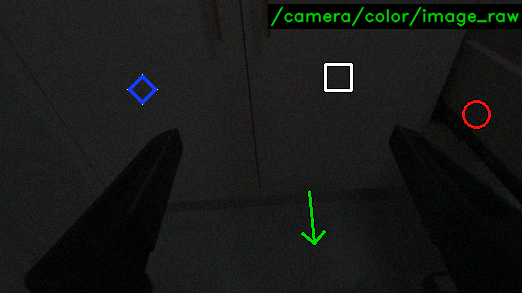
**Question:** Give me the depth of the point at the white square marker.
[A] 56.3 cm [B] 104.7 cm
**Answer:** [A]

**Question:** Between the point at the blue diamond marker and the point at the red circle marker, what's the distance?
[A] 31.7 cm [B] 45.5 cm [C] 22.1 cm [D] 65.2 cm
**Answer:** [D]

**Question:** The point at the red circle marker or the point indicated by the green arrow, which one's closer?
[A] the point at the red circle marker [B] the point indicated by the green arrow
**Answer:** [A]

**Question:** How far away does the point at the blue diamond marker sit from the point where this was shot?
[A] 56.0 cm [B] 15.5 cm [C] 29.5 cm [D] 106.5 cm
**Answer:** [A]

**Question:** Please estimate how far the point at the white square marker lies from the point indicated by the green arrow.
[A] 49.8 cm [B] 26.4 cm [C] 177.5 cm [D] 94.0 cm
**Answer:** [A]

